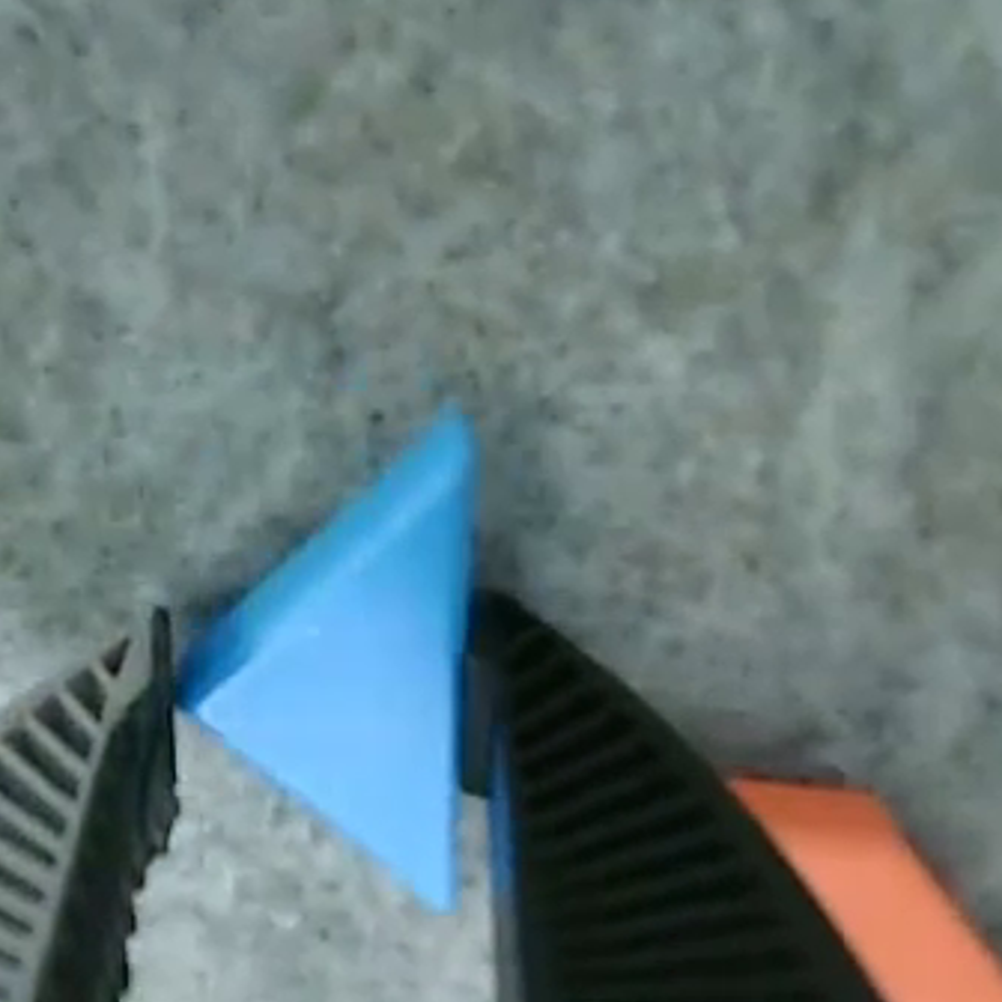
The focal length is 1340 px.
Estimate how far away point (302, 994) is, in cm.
13.6
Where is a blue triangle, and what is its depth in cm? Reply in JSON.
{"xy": [323, 678], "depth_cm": 11.1}
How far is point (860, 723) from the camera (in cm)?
12.5
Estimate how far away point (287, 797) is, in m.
0.127
